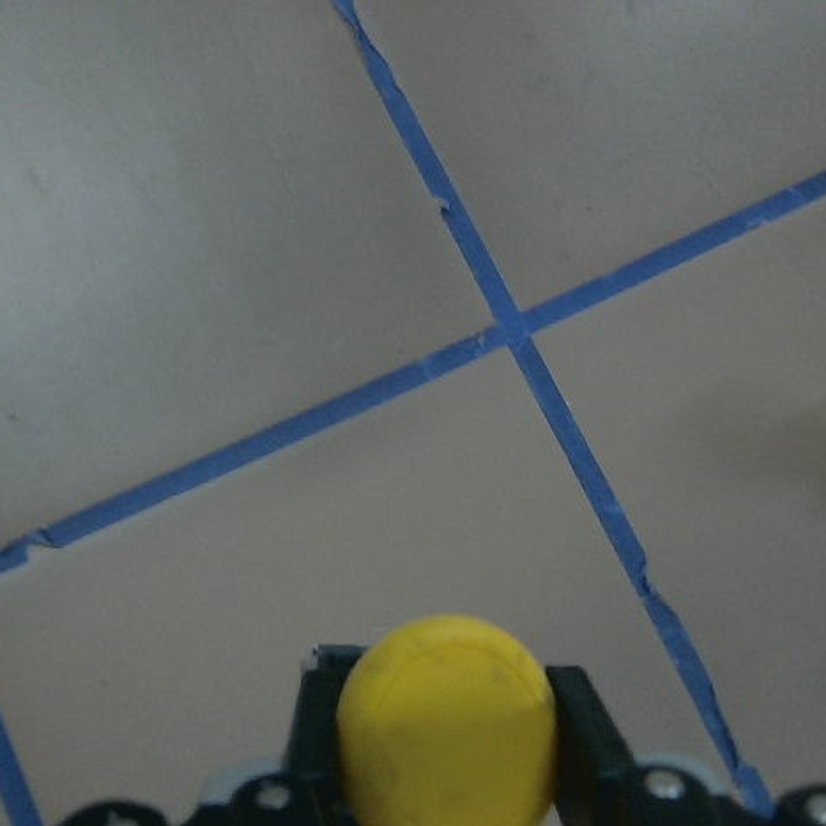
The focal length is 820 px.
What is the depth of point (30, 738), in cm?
29.8
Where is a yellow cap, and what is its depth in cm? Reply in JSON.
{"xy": [446, 706], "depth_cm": 13.4}
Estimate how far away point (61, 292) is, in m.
0.33
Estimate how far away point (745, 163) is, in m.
0.35
